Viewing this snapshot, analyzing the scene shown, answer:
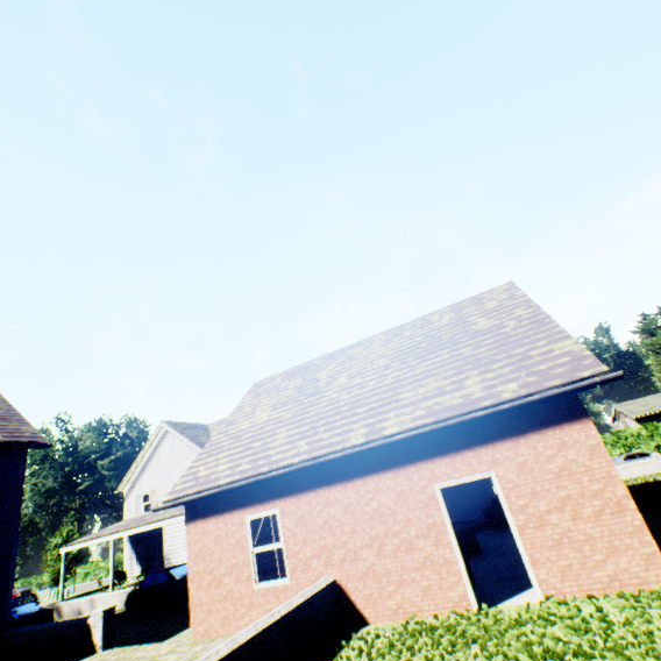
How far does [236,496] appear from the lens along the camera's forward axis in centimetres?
993

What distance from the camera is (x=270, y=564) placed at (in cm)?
1268

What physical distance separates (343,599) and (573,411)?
614 centimetres

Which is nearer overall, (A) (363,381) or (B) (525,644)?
(B) (525,644)

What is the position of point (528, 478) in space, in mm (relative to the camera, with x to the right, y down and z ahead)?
(3812, 2882, 7250)

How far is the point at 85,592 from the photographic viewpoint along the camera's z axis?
26.7m

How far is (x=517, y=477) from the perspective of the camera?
289 inches

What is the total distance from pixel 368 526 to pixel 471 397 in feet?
11.9

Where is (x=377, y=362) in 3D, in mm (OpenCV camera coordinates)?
(1567, 1119, 12401)

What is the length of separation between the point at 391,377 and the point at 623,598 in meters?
6.32

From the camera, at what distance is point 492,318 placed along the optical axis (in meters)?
11.3

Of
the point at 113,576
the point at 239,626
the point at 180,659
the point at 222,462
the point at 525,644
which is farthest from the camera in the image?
the point at 113,576

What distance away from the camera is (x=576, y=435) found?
7109 millimetres

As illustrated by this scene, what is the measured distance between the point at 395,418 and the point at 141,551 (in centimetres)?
3055

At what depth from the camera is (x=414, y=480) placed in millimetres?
8127

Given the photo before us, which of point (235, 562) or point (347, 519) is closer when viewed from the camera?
point (347, 519)

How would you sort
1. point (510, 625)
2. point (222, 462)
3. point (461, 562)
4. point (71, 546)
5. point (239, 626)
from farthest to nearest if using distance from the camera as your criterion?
point (71, 546) > point (222, 462) > point (239, 626) > point (461, 562) > point (510, 625)

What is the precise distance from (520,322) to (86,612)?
2813 cm

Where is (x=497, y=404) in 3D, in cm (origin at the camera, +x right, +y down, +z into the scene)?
(339, 154, 764)

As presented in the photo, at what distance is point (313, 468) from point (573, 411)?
18.8 ft

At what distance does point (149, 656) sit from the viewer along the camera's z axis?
28.8ft

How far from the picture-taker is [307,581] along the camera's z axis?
8.53m

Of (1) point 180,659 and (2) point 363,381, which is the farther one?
(2) point 363,381
